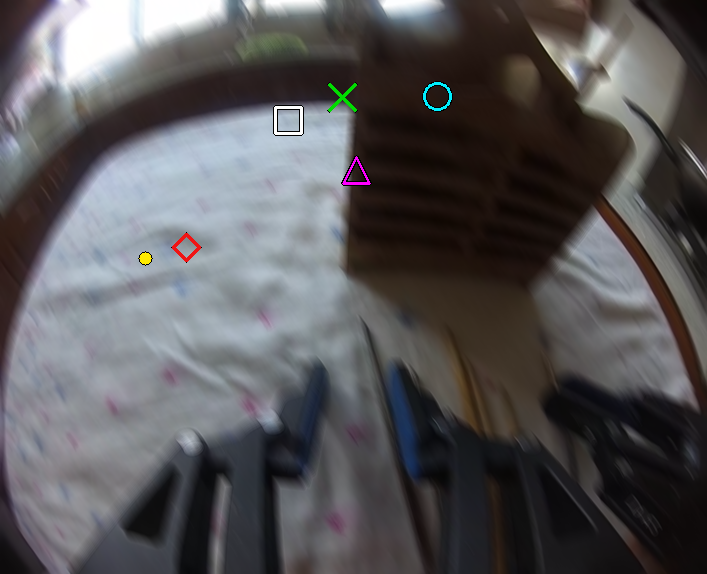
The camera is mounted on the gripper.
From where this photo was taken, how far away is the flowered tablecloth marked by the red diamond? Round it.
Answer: Roughly 16 cm
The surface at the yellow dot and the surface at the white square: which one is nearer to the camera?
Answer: The surface at the yellow dot
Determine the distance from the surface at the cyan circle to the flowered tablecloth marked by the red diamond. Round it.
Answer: Roughly 17 cm
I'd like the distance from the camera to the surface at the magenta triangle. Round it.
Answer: Roughly 11 cm
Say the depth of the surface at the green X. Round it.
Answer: Roughly 88 cm
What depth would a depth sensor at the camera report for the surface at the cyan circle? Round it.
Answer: Roughly 8 cm
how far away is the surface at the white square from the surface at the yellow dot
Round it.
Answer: Roughly 25 cm
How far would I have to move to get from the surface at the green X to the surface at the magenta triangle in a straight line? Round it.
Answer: Roughly 110 cm
